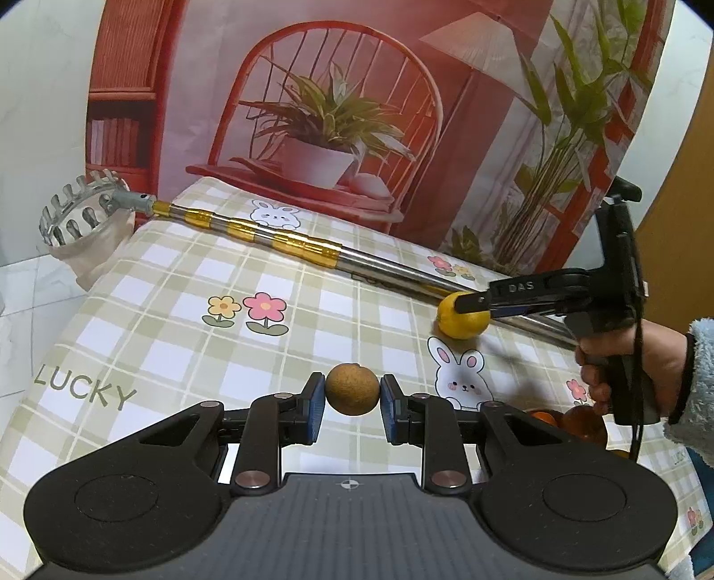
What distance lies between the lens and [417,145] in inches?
23.41

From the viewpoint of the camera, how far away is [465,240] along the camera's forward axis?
2.424 feet

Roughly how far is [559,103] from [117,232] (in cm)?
84.1

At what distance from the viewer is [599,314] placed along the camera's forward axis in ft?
0.668

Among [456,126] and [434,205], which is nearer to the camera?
[456,126]

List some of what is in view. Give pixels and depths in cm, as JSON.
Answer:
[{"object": "long telescopic metal fruit-picker pole", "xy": [290, 243], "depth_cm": 36.8}, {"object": "printed backdrop", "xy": [357, 112], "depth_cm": 54.7}, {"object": "lemon", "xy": [462, 319], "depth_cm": 32.5}, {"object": "small round brown fruit", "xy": [353, 389], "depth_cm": 13.2}]

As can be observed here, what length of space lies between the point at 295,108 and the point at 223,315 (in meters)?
0.454

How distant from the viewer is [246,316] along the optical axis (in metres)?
0.279

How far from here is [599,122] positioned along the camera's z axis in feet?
1.725

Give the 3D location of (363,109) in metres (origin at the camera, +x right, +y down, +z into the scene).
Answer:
(0.027, -0.357, 0.543)

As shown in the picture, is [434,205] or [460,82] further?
[434,205]

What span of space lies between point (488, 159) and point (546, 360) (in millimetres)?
443

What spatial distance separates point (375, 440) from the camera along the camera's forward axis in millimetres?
225

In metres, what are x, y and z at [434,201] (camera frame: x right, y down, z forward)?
(0.183, -0.214, 0.678)

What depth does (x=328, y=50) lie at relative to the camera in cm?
46.5

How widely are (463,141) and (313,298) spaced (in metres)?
0.491

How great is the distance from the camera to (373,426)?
23.5 cm

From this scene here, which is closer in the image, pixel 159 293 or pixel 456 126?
pixel 159 293
